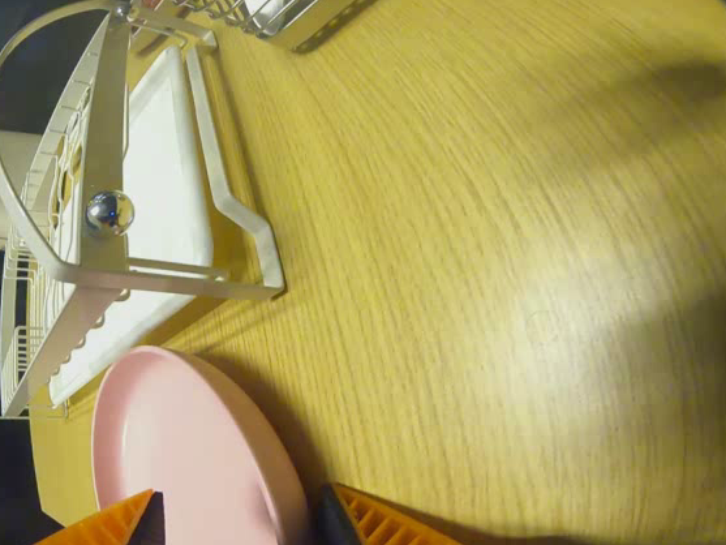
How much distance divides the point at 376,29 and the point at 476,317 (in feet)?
0.502

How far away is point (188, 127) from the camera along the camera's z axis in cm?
21.4

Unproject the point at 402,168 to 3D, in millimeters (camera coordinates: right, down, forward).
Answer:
(16, -44, 157)

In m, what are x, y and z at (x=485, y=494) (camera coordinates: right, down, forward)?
(0.044, 0.076, 0.114)

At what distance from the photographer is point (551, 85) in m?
0.118

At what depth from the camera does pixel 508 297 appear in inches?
4.89

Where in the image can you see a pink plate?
[207, 494]

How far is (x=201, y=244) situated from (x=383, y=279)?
85mm

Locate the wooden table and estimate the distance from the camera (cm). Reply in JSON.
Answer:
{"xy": [522, 232], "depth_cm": 12.4}

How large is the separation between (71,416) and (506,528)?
450 mm

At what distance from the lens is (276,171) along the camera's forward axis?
0.204 metres

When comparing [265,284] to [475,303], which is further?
[265,284]

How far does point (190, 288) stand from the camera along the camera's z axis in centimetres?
14.7

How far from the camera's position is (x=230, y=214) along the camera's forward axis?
0.624 feet

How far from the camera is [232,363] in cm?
20.3

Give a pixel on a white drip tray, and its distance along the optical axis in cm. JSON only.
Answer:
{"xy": [163, 167], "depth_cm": 24.2}

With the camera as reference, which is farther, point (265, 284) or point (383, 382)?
point (265, 284)

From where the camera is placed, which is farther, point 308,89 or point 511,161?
point 308,89

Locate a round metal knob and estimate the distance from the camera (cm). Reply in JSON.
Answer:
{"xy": [110, 213], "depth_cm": 11.6}

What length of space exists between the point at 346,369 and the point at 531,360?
72mm

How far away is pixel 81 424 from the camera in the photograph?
0.330m
